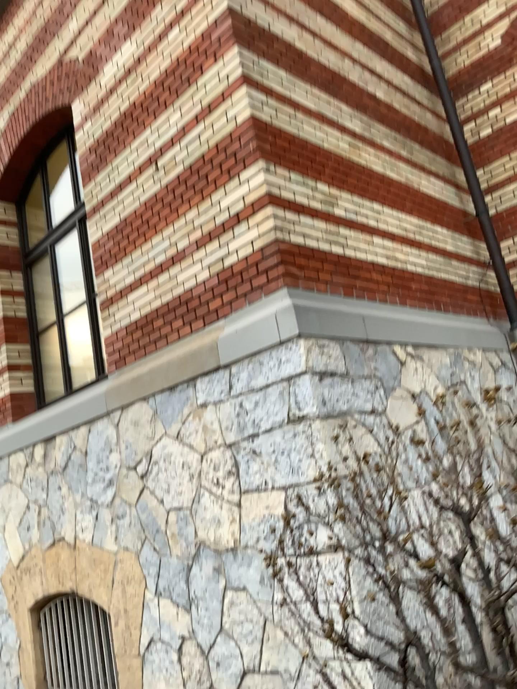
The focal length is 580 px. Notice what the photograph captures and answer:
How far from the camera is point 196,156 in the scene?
364 cm

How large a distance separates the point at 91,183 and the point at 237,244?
190cm

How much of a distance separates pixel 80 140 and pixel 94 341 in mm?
1724

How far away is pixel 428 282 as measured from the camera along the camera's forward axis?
14.1 ft

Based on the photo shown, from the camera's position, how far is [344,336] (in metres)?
3.17

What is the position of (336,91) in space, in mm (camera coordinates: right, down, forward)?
(584, -1810, 4234)

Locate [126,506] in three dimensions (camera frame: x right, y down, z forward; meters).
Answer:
(-0.87, 1.13, 3.84)

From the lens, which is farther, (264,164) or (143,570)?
(143,570)

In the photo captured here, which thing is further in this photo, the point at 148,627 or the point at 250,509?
the point at 148,627

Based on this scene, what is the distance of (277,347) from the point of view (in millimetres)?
3000

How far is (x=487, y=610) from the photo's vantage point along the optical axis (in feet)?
4.67

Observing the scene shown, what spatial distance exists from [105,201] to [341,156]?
1855 millimetres

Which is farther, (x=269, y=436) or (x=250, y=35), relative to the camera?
(x=250, y=35)

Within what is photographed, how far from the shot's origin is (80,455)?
4.35 metres

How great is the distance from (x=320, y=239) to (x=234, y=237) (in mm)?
529

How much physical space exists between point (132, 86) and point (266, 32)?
1.09 meters

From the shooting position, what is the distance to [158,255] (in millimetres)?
3904

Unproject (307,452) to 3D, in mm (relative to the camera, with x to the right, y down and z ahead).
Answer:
(247, 571, 2854)

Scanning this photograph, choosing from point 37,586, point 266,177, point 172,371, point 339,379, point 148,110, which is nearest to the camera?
point 339,379

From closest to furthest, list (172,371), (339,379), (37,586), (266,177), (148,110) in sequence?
(339,379)
(266,177)
(172,371)
(148,110)
(37,586)

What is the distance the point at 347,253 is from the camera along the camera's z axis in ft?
12.0

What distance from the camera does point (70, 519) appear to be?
14.4 feet

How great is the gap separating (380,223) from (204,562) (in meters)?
2.52
